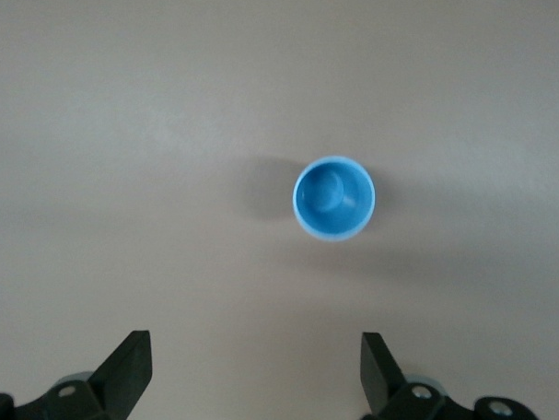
depth of the spot at x=388, y=271 (m) ... 0.461
the spot at x=471, y=126 z-depth (m) ... 0.438
the spot at x=129, y=274 camera distance (m) ... 0.469
distance camera to the spot at x=420, y=165 (m) ... 0.445
